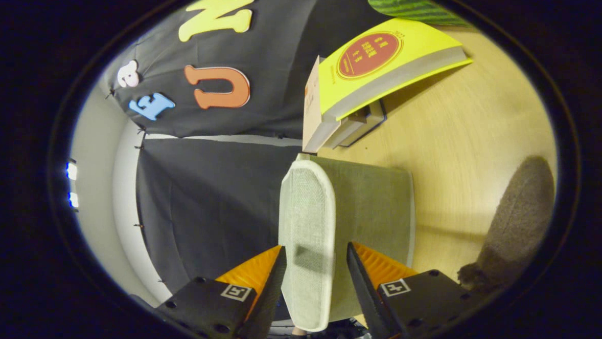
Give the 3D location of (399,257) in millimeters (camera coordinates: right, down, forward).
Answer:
(135, 139, 171)

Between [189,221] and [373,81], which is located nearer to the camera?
[373,81]

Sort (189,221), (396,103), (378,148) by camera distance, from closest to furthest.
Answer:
(396,103)
(378,148)
(189,221)

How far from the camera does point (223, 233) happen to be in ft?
2.921

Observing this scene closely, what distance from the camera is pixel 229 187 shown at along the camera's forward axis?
95.8 cm

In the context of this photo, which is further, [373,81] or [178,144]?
[178,144]

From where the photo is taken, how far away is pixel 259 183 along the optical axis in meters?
0.978

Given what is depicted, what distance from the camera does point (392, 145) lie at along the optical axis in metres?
0.278

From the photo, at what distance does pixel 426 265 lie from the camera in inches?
5.67

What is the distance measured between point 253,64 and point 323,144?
1.458 feet

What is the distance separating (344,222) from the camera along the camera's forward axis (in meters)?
0.168

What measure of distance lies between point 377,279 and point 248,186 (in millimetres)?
972

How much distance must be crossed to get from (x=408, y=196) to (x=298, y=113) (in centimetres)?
71.4

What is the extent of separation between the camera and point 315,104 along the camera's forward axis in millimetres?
361

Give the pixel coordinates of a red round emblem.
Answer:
[368,54]

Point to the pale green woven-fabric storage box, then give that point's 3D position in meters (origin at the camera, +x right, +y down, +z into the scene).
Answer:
(362, 214), at (0.070, 0.058, 0.177)

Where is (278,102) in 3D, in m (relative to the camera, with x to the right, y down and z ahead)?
(-0.106, -0.355, 0.713)

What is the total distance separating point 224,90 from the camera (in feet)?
2.075

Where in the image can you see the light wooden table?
(471,137)

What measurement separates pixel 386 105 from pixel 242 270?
0.381m
